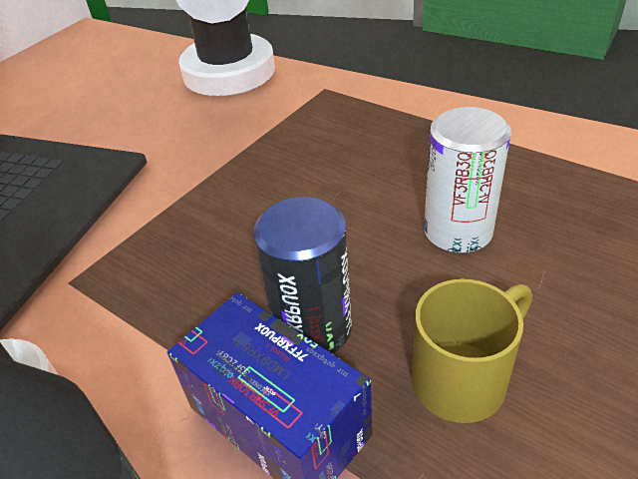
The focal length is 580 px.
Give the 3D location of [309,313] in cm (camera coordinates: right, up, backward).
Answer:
(-0.7, -5.5, -42.7)

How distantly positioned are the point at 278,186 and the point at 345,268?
24.0cm

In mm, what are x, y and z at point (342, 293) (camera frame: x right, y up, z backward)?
(18, -41, -434)

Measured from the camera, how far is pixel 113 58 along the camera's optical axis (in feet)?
3.000

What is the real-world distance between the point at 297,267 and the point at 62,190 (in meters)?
0.381

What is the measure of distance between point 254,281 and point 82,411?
310mm

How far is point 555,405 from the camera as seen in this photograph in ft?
1.393

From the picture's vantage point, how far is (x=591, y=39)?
2344 mm

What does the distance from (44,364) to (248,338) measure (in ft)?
0.572

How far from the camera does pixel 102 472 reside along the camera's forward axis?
236mm

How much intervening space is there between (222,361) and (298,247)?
0.300ft

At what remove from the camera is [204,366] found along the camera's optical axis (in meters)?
0.384

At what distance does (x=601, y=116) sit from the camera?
208.2 cm

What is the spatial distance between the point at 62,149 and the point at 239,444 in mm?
473

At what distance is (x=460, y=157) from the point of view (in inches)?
18.41

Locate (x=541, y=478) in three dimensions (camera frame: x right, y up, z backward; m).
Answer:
(0.150, -0.160, -0.387)

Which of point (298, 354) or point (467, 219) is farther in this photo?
point (467, 219)

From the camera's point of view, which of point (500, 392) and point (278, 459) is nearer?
point (278, 459)

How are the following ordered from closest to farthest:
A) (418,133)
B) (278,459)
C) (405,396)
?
(278,459) → (405,396) → (418,133)

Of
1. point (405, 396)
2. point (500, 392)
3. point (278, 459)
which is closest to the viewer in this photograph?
point (278, 459)

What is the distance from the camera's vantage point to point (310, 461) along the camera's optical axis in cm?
34.6

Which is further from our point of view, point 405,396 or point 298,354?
point 405,396

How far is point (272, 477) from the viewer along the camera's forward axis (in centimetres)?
40.1
